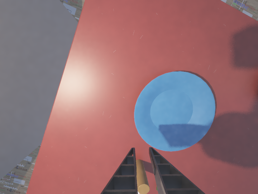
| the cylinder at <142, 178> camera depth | 0.233 meters. |
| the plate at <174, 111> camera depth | 0.263 meters. |
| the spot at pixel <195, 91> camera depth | 0.250 meters. |
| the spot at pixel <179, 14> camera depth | 0.231 meters. |
